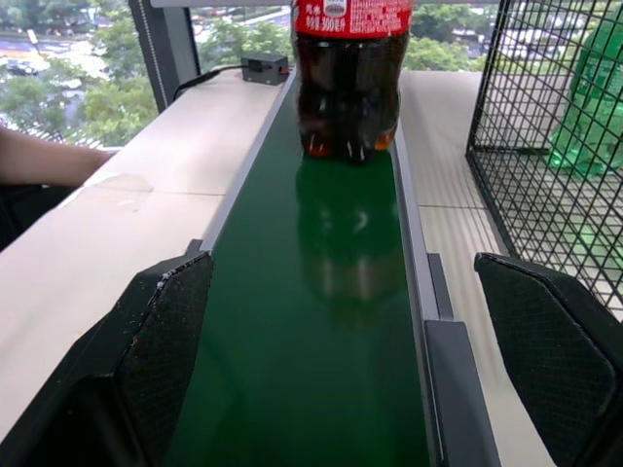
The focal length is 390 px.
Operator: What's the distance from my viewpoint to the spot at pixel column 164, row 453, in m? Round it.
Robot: 0.07
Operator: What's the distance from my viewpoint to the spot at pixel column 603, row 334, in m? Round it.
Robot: 0.06
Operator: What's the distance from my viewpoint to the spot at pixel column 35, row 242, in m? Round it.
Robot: 0.28
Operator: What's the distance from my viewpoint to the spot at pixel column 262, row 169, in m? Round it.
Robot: 0.22
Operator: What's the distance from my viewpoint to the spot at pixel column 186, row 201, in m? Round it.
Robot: 0.32
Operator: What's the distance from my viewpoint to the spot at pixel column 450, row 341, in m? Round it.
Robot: 0.12
